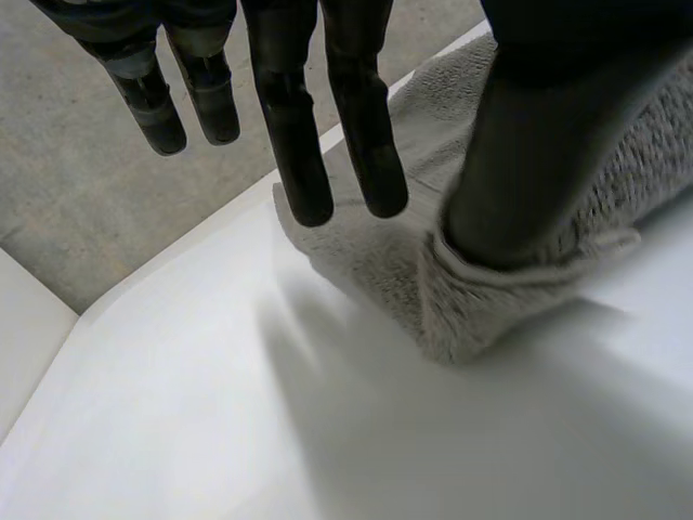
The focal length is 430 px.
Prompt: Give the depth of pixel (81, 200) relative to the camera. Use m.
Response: 0.581

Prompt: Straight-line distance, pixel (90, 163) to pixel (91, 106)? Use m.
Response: 0.073

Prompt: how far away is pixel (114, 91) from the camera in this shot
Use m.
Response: 0.553

